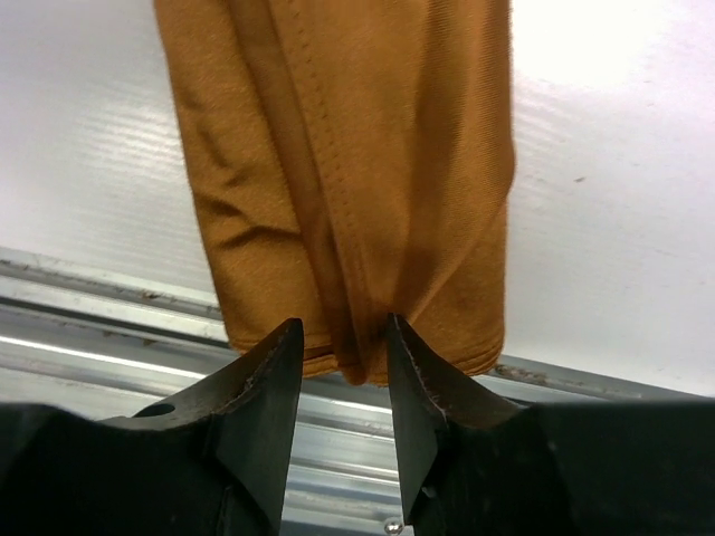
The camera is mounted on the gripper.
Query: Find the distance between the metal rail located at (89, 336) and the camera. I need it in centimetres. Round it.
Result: It's 18 cm away.
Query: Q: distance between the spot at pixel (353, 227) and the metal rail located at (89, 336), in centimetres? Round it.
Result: It comes to 13 cm.
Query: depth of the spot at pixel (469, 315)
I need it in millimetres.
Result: Around 158 mm.
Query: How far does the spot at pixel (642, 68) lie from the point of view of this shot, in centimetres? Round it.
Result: Estimated at 14 cm.
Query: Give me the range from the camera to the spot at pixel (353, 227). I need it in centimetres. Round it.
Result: 14 cm.
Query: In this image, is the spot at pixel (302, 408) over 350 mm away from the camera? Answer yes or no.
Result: no
